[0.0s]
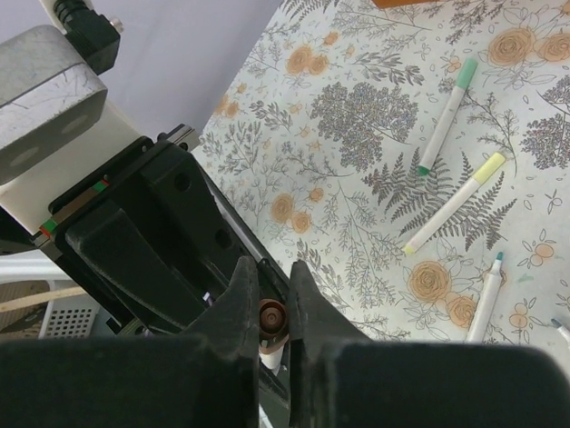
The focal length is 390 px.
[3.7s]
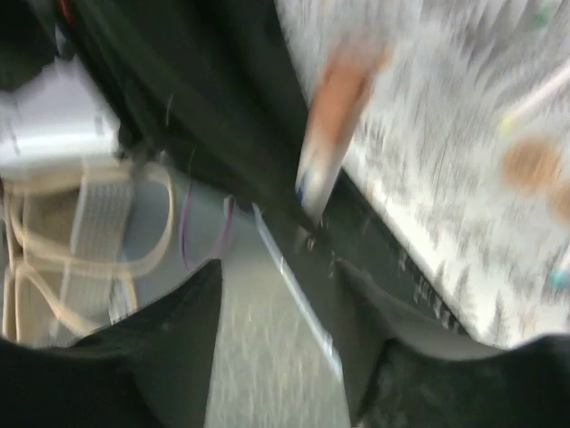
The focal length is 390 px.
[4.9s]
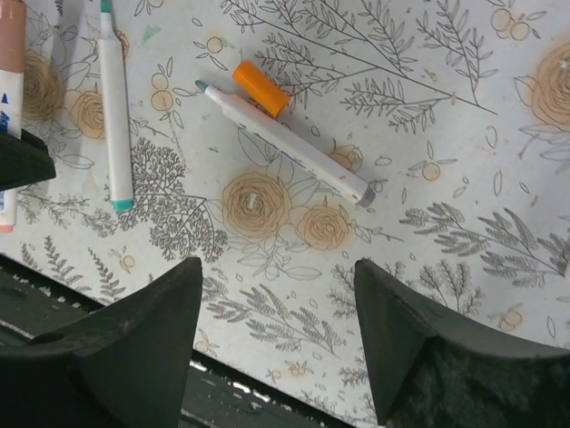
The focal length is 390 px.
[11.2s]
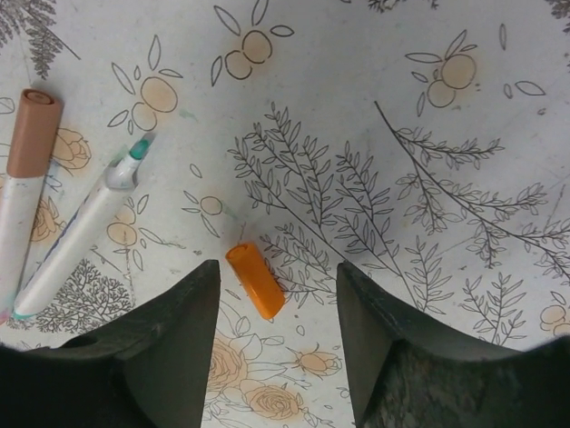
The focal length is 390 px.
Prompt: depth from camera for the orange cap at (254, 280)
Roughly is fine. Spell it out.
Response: Fifteen centimetres.

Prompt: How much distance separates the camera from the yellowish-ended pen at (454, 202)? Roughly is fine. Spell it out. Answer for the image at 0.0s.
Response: Thirty-seven centimetres.

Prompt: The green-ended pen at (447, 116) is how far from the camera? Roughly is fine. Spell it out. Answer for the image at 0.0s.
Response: Thirty-nine centimetres.

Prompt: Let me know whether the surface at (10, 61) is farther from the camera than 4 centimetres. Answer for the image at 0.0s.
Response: Yes.

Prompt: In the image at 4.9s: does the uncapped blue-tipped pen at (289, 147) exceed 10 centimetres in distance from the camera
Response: Yes.

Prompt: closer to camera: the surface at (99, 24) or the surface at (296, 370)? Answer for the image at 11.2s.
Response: The surface at (99, 24).

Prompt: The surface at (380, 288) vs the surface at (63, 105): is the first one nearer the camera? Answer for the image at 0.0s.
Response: No.

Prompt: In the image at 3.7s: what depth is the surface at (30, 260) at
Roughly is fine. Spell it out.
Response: Sixty-one centimetres.

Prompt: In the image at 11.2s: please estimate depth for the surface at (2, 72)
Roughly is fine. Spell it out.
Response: Thirteen centimetres.

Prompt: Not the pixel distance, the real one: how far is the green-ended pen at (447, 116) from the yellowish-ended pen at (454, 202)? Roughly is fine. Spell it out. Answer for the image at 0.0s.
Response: Nine centimetres.

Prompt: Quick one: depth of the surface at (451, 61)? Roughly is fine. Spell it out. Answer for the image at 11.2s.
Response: Twelve centimetres.

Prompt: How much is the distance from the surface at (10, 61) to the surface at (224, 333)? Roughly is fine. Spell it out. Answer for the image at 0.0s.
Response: Nine centimetres.

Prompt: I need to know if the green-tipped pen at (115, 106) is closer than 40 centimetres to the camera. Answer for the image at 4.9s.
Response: Yes.

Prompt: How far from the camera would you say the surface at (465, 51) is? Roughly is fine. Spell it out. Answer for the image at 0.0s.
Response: Forty-one centimetres.

